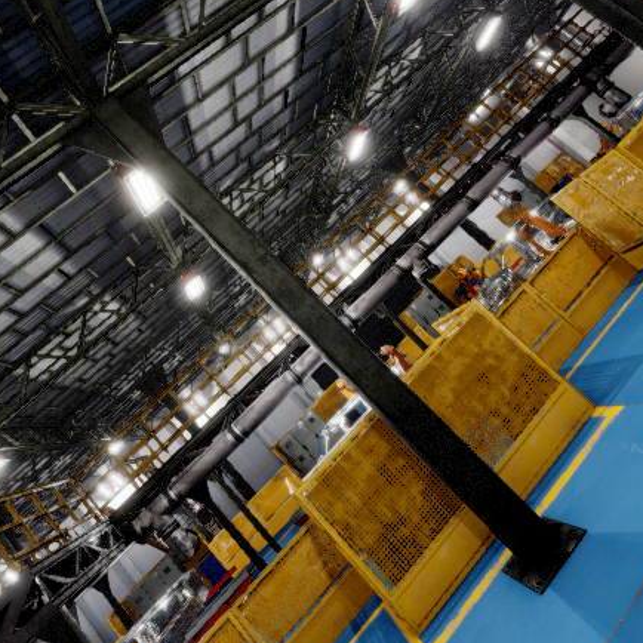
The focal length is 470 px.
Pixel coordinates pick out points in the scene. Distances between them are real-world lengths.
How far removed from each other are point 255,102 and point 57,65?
6245mm

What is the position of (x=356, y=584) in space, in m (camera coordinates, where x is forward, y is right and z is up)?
(8.56, 0.51, -4.27)

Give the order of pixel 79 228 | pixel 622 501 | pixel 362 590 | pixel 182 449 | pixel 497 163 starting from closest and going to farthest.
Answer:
pixel 622 501
pixel 362 590
pixel 79 228
pixel 182 449
pixel 497 163

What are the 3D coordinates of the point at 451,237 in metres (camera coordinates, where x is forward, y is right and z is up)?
(40.31, 10.64, 7.24)

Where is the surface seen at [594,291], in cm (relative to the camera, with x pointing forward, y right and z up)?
(1021, 548, 70)

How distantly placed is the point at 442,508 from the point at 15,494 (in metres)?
7.61

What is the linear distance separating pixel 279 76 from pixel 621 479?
10.9 metres

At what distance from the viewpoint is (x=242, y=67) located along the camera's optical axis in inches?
397

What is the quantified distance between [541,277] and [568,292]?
58 centimetres

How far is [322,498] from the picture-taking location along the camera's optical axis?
6.84 metres

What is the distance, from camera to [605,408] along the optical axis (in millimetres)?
7341

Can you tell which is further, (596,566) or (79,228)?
(79,228)

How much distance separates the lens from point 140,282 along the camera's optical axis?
49.1 ft

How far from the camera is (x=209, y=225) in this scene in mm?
6060

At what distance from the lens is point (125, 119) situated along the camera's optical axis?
622 centimetres

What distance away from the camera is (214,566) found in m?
18.9

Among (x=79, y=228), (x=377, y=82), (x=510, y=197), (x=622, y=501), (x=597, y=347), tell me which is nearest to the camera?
(x=622, y=501)

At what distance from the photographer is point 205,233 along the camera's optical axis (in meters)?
6.19

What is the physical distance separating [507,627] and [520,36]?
28.9 meters

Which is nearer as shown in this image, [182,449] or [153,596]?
[182,449]

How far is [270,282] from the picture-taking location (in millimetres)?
6010

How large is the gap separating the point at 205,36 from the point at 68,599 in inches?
363

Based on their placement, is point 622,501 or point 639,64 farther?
point 639,64
